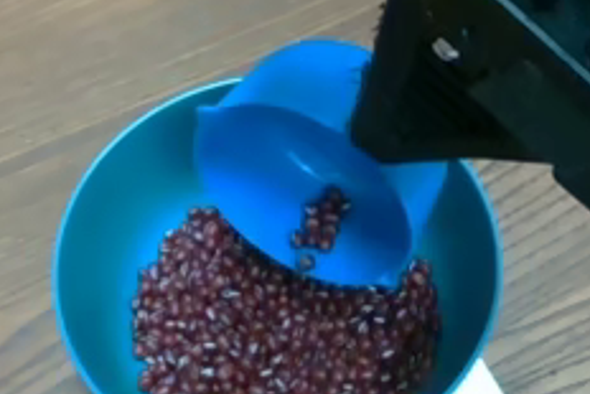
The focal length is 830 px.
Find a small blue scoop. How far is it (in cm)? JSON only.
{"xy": [275, 151], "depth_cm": 29.5}
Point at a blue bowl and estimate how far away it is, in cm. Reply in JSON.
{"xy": [138, 194], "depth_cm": 35.8}
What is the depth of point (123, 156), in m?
0.34
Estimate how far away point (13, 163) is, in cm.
46.3
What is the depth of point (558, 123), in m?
0.15
